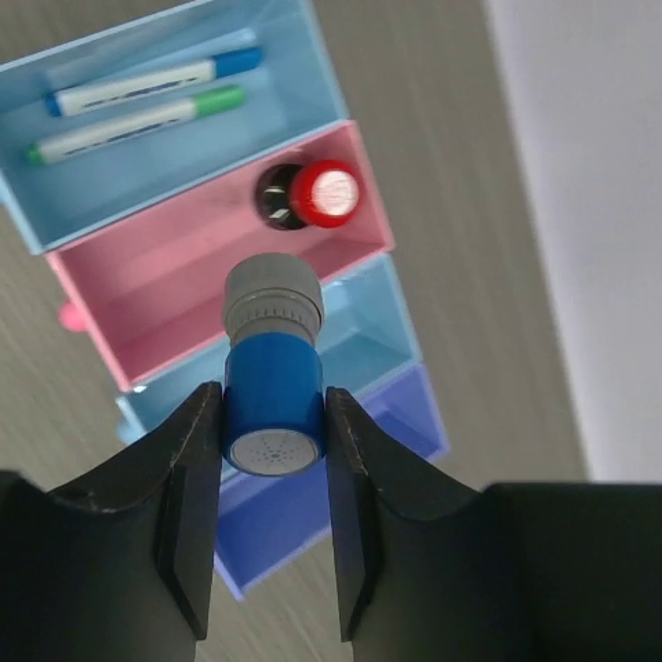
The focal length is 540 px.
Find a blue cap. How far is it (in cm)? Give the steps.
Location: (231, 62)
Edges: (215, 67), (262, 55)
Apparent size = √((262 − 215)² + (67 − 55)²) = 49 px
Actual size ≈ 2.9 cm
Distance = focal length × actual size / apparent size = 540 × 2.9 / 49 = 32.0 cm
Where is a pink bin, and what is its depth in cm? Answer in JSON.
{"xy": [144, 279], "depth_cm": 32.5}
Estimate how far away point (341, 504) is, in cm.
10.2
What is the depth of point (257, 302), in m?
0.168
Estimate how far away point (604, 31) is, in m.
0.331
